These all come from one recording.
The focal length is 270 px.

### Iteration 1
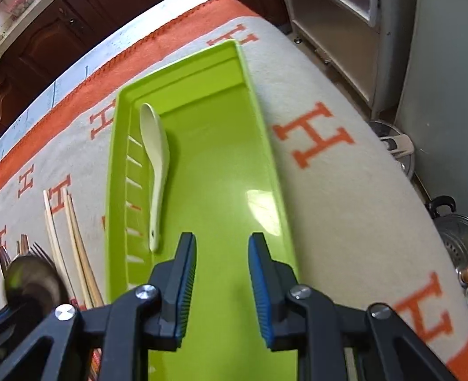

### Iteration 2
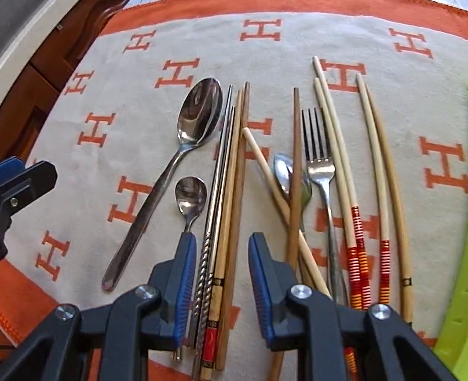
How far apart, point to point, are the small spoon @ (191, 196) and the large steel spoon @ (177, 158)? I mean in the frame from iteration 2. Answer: It comes to 3.9 cm.
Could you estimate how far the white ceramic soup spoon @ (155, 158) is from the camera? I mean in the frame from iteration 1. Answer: About 21.5 cm.
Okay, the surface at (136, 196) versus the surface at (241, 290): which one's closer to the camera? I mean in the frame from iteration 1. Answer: That would be the surface at (241, 290).
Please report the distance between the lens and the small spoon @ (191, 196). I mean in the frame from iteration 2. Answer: 20.8 cm from the camera.
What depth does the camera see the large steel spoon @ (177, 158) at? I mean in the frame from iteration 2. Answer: The camera is 22.6 cm from the large steel spoon @ (177, 158).
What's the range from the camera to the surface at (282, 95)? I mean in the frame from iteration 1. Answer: Roughly 21.2 cm.
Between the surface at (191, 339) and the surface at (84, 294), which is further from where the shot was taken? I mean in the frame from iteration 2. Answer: I think the surface at (84, 294).
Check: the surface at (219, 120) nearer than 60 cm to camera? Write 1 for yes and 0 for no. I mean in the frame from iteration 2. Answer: 1
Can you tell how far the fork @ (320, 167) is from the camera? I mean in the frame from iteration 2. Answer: Roughly 19.4 cm.
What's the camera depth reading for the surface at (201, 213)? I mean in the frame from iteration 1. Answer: It's roughly 19.9 cm from the lens.
